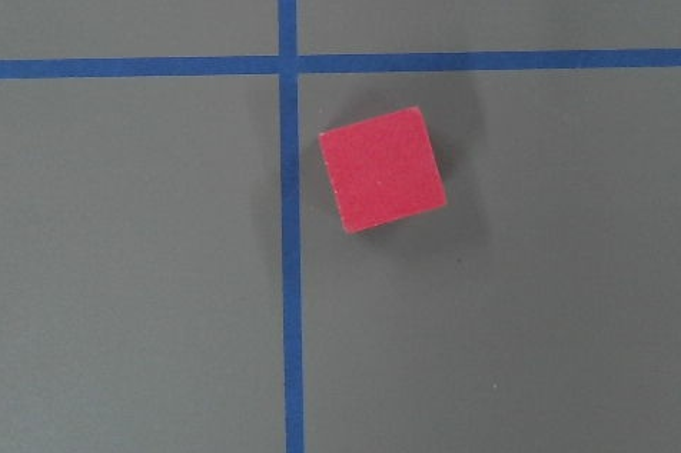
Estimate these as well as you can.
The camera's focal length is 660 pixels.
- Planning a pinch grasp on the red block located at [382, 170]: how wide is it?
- 5.0 centimeters
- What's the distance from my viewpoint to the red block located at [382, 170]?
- 30.8 centimeters
